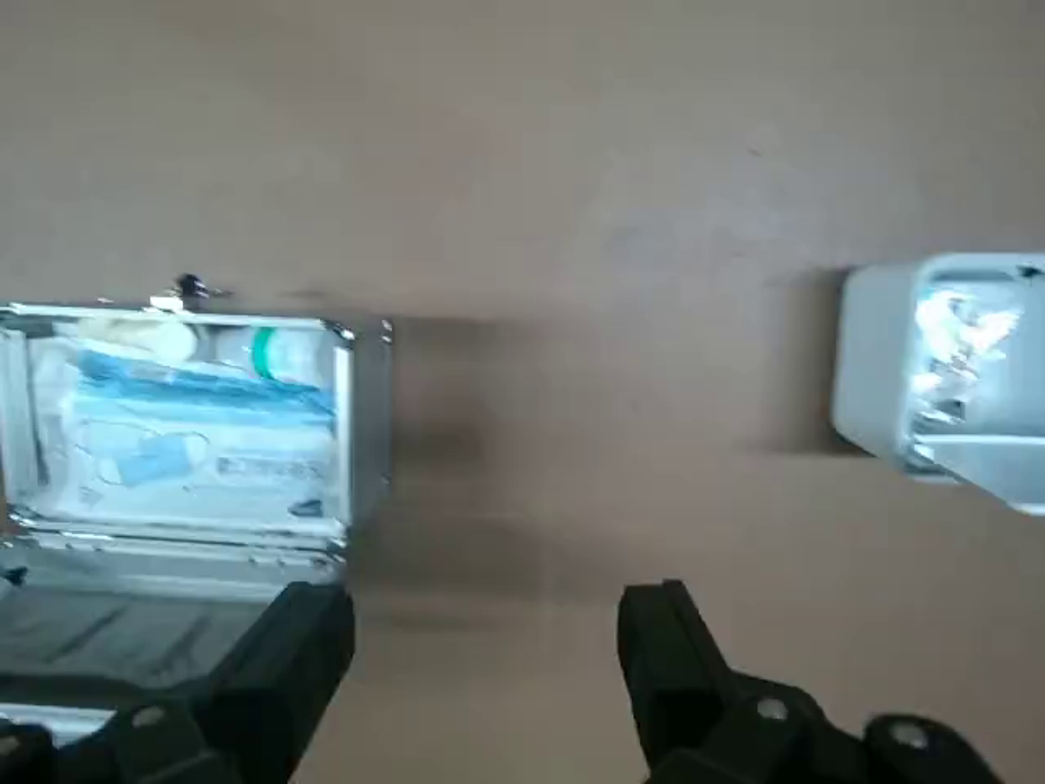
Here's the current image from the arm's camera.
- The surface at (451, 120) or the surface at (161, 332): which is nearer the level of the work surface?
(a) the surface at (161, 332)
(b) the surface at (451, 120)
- b
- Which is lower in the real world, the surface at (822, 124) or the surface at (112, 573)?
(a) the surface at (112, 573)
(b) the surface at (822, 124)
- b
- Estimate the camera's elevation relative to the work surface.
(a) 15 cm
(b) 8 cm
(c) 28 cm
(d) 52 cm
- d
